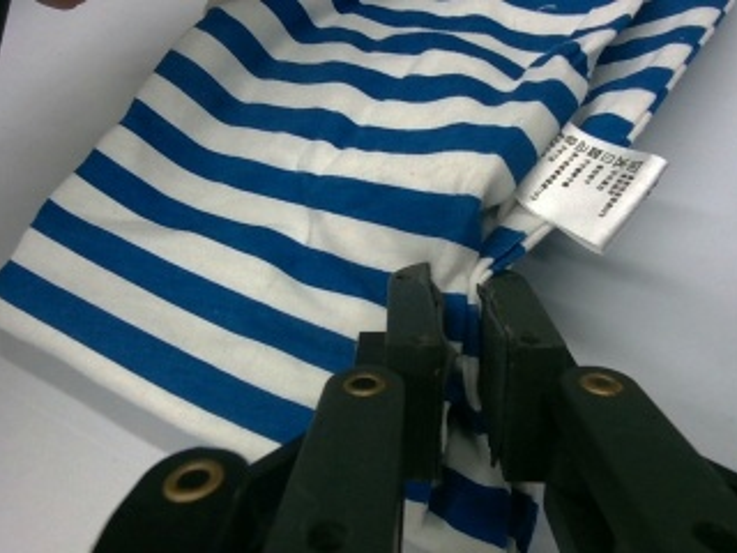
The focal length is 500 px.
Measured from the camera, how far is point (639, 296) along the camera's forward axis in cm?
11.0

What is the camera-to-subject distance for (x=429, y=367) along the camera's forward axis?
0.07 meters

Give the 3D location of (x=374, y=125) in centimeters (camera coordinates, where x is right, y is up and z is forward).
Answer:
(0.2, 3.3, 11.1)

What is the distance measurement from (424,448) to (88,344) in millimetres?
73

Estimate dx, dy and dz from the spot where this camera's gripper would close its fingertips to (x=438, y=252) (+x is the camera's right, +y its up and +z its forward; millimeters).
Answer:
(-5, 11, -20)

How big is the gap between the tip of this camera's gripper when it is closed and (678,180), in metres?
0.07

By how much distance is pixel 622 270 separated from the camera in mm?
114

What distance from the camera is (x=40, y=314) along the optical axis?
115 millimetres

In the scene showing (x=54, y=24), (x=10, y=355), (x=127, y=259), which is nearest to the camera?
(x=127, y=259)

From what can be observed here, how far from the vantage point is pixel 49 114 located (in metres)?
0.21

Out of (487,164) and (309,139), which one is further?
(309,139)

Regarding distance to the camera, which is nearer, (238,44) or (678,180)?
(678,180)

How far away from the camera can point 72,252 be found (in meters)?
0.12

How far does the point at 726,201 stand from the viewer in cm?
11.6

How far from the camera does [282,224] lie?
108 millimetres

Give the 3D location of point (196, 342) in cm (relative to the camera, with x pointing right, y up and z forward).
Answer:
(-3.3, -1.3, 9.9)

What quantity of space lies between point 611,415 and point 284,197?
8.0cm

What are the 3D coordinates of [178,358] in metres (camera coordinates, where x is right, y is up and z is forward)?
(-0.036, -0.016, 0.099)

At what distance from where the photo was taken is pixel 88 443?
0.13 meters

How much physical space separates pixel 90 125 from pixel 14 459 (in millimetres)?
123

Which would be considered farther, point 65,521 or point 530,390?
point 65,521

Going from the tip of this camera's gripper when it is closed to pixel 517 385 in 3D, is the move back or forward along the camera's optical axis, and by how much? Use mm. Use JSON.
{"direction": "back", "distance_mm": 41}

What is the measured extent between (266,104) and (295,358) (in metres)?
0.08

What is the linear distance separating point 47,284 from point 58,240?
13 millimetres

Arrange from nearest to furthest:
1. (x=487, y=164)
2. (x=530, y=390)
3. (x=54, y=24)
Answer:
(x=530, y=390)
(x=487, y=164)
(x=54, y=24)

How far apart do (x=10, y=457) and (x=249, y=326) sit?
0.08 metres

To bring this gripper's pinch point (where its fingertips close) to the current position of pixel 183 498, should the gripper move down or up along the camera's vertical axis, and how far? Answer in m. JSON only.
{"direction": "down", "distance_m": 0.017}
